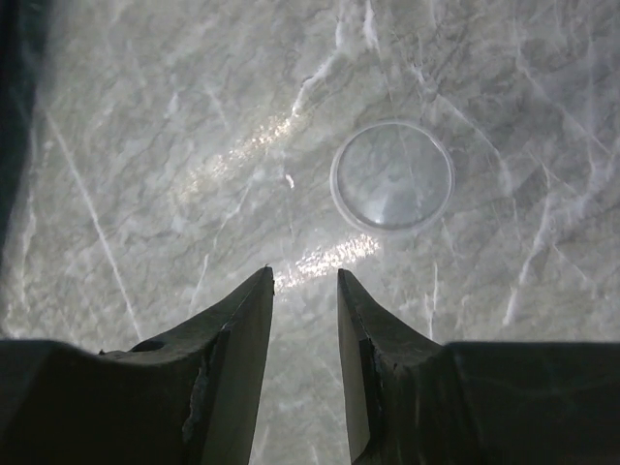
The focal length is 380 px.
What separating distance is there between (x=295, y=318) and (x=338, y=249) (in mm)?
63

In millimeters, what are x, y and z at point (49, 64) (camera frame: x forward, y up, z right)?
(238, 105, -169)

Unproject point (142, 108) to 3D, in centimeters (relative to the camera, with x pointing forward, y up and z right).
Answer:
(23.4, 7.6, -10.8)

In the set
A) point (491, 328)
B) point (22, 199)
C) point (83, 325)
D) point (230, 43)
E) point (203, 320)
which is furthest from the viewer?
point (83, 325)

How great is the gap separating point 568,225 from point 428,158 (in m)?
0.082

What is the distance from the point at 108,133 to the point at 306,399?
0.237 m

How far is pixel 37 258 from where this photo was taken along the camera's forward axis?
1.003 feet

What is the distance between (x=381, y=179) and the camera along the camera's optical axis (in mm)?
215

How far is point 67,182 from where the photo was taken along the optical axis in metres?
0.270

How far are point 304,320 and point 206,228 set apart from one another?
0.092 m

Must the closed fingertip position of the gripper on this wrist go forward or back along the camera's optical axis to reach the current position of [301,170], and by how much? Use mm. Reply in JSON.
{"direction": "forward", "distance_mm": 75}

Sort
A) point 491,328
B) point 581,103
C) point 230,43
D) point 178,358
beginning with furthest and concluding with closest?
point 491,328
point 230,43
point 581,103
point 178,358

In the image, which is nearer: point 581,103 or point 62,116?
point 581,103

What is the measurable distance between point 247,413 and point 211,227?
16.8 centimetres

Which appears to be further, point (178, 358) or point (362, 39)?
point (362, 39)

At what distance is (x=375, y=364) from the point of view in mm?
62

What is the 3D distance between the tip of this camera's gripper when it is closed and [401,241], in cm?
9.5

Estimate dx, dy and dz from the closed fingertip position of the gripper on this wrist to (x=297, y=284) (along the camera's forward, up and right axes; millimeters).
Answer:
(105, -17, -8)

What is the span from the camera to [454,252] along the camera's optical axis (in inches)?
8.68

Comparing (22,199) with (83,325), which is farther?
(83,325)

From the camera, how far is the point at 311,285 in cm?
25.2

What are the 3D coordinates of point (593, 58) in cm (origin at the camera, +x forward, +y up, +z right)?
(17.2, 7.8, 12.6)

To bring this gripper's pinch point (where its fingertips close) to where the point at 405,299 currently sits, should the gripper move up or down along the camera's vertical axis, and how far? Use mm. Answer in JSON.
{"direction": "down", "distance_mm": 25}

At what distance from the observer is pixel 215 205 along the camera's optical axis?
24.7 centimetres

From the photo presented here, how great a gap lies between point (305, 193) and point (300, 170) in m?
0.014

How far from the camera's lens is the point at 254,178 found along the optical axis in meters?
0.234

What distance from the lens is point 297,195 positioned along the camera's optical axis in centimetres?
23.1
